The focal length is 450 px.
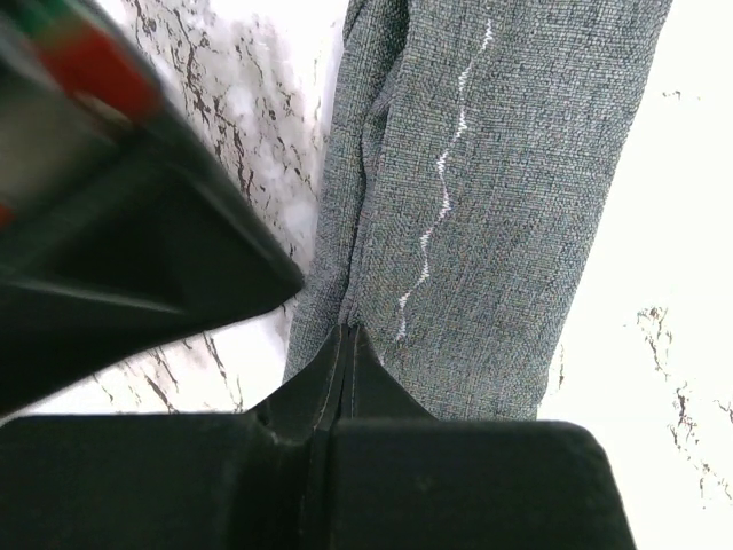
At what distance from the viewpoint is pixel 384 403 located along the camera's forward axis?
3.27 inches

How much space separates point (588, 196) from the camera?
150 millimetres

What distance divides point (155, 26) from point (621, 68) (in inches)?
5.77

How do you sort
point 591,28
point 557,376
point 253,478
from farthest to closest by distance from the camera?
point 557,376
point 591,28
point 253,478

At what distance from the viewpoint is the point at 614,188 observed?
6.00 inches

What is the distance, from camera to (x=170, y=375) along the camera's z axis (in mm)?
170

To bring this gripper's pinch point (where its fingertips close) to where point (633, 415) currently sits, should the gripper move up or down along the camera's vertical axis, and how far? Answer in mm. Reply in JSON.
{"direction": "down", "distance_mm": 35}

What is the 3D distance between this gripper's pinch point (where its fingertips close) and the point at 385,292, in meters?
0.019

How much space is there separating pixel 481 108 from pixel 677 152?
7.0 centimetres

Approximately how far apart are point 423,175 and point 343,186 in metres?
0.026

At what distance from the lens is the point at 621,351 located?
16.9cm

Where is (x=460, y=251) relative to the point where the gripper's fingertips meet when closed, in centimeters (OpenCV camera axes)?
(3.8, -2.9, 0.4)

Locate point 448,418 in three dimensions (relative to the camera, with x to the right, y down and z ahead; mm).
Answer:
(30, 52, 170)

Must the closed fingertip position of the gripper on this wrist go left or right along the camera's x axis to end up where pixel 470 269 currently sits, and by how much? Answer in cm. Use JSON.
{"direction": "right", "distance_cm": 4.1}

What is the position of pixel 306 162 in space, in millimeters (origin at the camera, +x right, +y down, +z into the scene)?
(-21, -39, 150)

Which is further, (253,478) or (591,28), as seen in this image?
(591,28)

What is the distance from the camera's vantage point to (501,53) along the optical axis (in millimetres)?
138

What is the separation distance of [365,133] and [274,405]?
9.5 centimetres

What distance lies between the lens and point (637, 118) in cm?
14.6

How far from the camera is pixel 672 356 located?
169mm

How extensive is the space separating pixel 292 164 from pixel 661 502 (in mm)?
203

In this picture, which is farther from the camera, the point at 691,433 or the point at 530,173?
the point at 691,433

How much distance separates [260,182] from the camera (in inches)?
5.96

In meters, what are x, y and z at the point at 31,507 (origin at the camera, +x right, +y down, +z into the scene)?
(-0.022, 0.015, 0.029)

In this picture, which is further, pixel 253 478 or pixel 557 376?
pixel 557 376

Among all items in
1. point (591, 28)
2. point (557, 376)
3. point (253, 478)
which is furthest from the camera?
point (557, 376)
